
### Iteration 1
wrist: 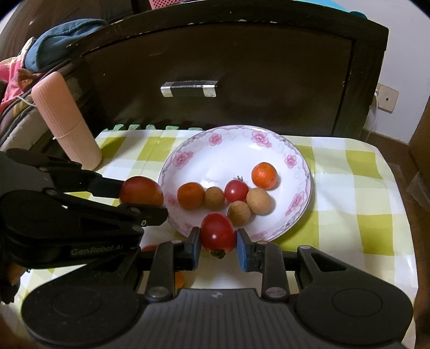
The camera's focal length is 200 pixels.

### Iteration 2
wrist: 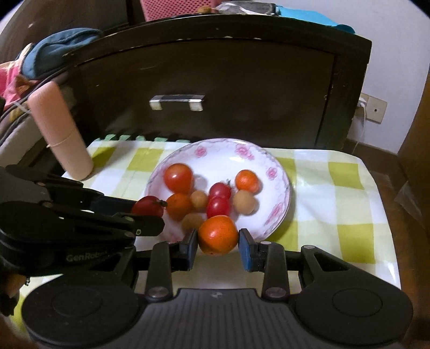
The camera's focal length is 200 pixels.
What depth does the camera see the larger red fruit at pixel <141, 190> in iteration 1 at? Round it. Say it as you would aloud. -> seven inches
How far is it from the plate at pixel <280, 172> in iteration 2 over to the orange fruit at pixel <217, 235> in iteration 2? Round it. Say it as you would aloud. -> six inches
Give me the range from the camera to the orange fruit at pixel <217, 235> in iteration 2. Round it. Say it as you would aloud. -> five inches
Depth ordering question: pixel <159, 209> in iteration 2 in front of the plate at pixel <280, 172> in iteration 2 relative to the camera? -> yes
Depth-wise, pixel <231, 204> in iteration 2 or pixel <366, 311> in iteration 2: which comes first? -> pixel <366, 311> in iteration 2
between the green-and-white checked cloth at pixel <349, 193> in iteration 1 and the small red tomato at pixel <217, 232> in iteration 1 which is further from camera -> the green-and-white checked cloth
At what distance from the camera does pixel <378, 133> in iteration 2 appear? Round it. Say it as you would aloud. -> twenty-two inches
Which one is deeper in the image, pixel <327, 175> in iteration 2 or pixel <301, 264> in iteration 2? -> pixel <327, 175> in iteration 2
